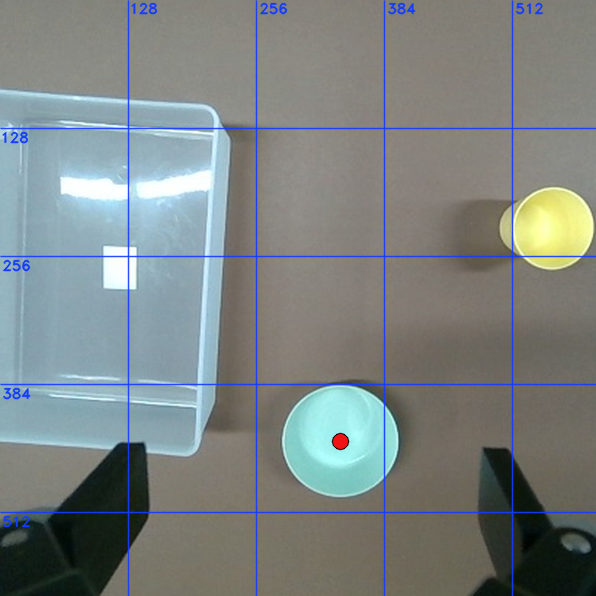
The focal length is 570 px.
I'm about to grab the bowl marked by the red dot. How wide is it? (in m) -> I'd say 0.124 m.
